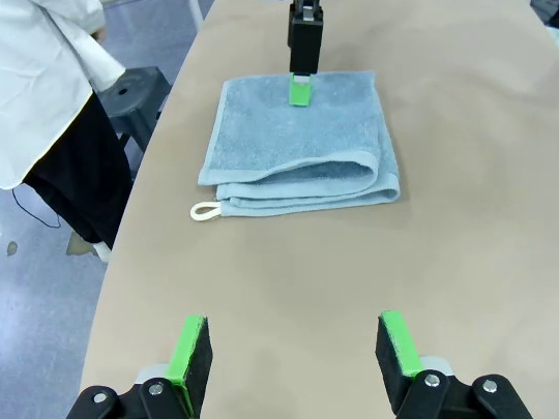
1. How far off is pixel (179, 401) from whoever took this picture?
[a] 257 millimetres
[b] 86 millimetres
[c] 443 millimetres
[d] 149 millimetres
[b] 86 millimetres
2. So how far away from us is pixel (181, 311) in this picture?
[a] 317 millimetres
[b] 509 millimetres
[a] 317 millimetres
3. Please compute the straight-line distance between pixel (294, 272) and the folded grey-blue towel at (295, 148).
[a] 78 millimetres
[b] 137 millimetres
[b] 137 millimetres
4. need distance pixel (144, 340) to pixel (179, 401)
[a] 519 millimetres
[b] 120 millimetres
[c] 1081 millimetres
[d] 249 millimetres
[d] 249 millimetres
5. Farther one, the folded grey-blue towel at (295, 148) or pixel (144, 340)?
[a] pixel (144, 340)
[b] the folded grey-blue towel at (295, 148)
[b] the folded grey-blue towel at (295, 148)
